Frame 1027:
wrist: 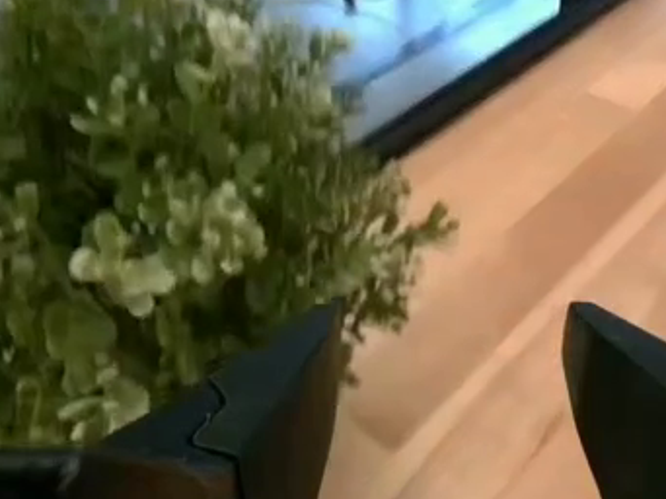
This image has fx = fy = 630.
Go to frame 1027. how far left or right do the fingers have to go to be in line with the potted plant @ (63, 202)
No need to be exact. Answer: Close to 4 inches left.
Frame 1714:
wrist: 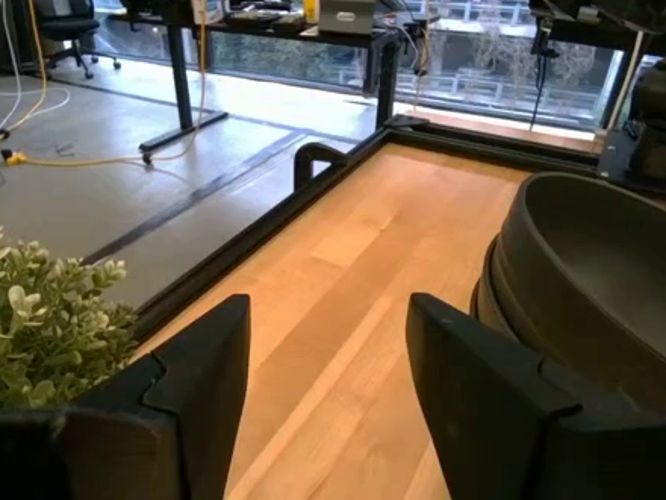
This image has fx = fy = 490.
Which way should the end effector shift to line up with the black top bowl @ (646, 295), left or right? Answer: Right for the black top bowl @ (646, 295).
